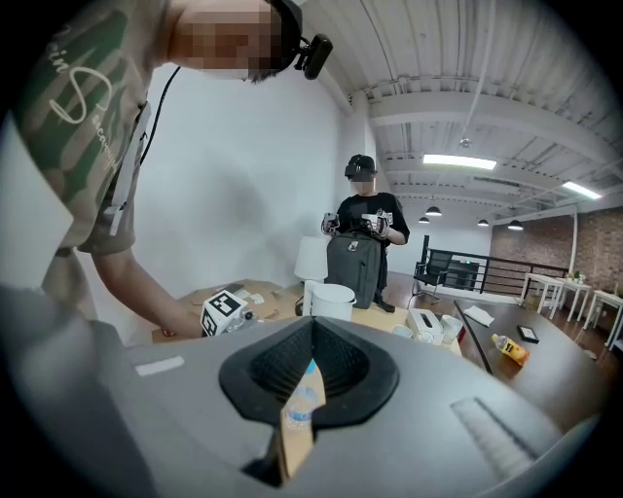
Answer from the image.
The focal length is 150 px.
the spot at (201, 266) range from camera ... 52.6 cm
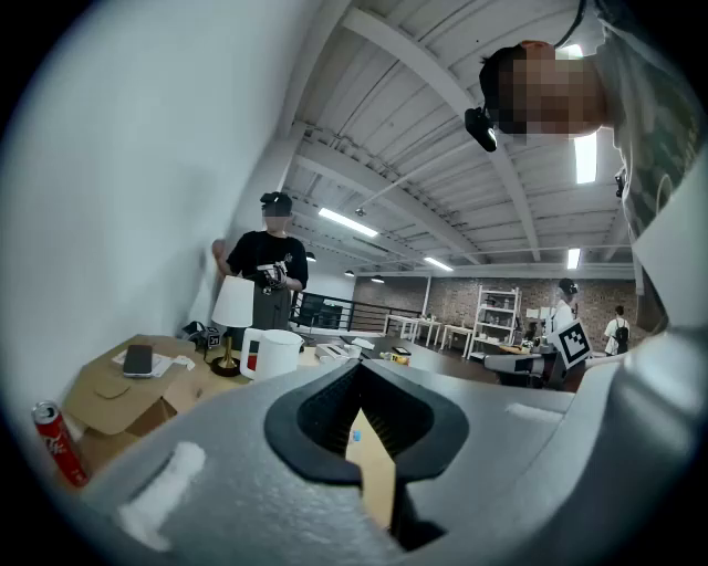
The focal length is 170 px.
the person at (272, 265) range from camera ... 80.2 cm
